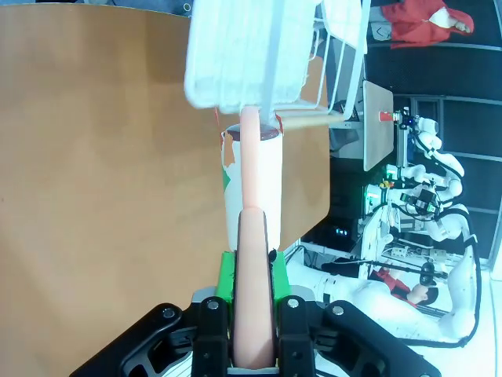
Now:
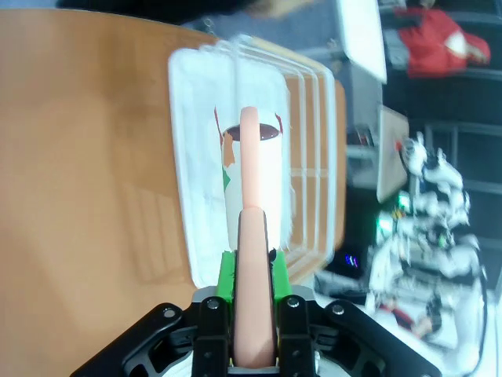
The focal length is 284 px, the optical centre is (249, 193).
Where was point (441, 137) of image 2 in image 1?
[427, 107]
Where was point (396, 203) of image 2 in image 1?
[383, 173]
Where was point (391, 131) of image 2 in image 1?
[375, 102]
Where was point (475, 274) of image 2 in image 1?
[467, 240]
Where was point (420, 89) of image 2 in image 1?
[403, 61]
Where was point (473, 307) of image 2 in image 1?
[467, 274]
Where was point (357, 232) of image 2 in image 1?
[346, 204]
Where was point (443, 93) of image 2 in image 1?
[427, 64]
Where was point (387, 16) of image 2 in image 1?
out of view
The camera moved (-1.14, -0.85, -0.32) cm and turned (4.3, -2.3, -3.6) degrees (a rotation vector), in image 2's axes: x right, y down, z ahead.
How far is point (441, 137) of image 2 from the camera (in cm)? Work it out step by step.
In image 1: (427, 107)
Lens distortion: too large to triangulate
Depth by eye ~ 371.6 cm
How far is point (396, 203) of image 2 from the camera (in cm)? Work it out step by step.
In image 1: (383, 173)
Lens distortion: too large to triangulate
Depth by eye ~ 225.2 cm
